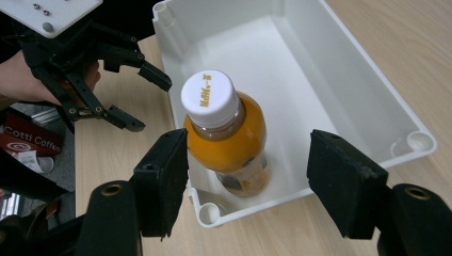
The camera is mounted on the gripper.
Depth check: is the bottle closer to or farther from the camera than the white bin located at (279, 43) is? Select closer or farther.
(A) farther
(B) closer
(B) closer
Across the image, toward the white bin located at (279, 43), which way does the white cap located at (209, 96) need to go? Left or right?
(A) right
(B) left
(A) right
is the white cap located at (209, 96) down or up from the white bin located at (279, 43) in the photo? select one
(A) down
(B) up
(A) down
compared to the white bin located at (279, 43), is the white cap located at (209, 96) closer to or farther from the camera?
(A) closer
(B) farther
(A) closer
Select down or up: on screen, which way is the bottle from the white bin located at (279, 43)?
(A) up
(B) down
(B) down
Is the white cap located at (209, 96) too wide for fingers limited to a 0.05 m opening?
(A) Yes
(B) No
(B) No
